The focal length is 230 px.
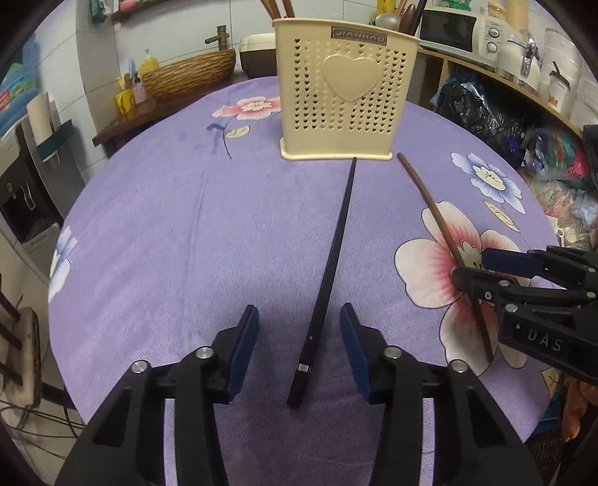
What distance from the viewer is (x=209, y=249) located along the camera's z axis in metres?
0.16

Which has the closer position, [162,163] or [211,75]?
[162,163]

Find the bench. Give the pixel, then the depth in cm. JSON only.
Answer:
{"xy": [186, 224], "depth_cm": 17.6}

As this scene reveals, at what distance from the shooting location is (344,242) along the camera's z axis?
0.17 m

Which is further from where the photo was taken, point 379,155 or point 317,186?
point 379,155

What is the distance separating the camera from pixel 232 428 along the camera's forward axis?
0.09 metres

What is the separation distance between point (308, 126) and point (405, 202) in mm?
121

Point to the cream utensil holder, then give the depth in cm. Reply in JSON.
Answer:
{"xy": [344, 97], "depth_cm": 18.2}

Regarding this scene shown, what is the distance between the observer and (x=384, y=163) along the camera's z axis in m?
0.24

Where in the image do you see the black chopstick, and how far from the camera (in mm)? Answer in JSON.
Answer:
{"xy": [332, 261], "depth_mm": 153}

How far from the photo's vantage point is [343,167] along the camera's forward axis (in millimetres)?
228

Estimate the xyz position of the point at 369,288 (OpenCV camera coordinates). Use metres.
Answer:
(0.045, 0.024, 0.141)

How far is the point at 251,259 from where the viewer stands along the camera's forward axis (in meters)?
0.15

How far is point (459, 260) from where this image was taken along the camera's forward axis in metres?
0.15

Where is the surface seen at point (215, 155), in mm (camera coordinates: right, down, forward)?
(-102, -115, 247)

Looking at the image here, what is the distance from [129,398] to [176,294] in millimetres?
93

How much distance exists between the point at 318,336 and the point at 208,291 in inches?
2.95

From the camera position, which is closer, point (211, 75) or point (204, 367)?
point (204, 367)

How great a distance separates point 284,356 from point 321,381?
0.95 inches

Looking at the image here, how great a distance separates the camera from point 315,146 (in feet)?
0.75

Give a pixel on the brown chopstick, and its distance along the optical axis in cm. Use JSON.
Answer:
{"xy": [429, 202], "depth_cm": 19.6}
